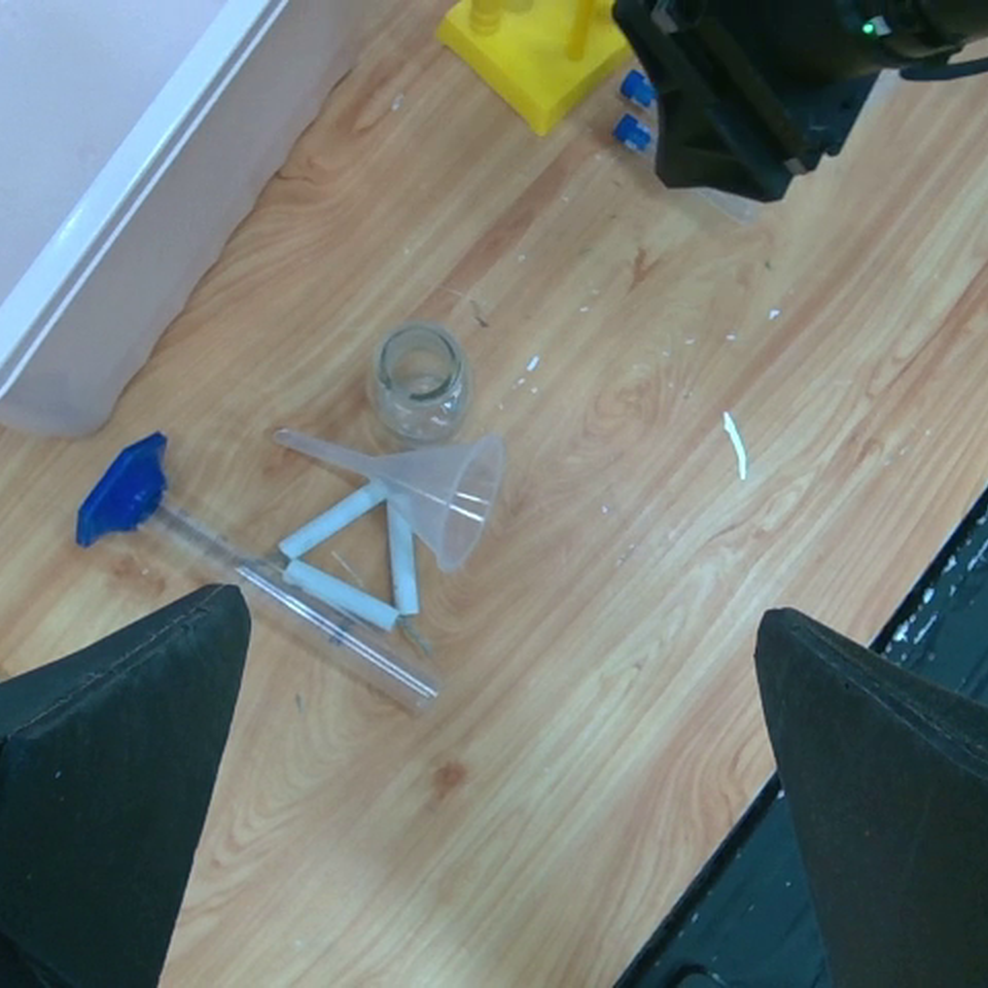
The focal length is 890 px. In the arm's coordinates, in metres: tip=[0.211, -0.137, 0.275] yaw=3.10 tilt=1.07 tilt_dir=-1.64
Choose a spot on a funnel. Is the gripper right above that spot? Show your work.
Funnel: pixel (449, 495)
Spot straight below the gripper: (468, 653)
Gap right in the picture ≈ -0.011 m
Gap up in the picture ≈ 0.066 m
Picture right, in the arm's axes = (cos(yaw), sin(yaw)) = (cos(3.10), sin(3.10)) = (-0.999, 0.042)
Picture up, in the arm's axes = (-sin(yaw), cos(yaw)) = (-0.042, -0.999)
Move = gap right × picture right + gap up × picture up = -0.011 × (-0.999, 0.042) + 0.066 × (-0.042, -0.999) = (0.008, -0.066) m
New position = tip + move = (0.211, -0.137) + (0.008, -0.066) = (0.219, -0.203) m
Length of the move = √(0.008² + (-0.066)²) = 0.066 m
Lined up (within 0.02 m)? 0.066 ≥ 0.02, so no
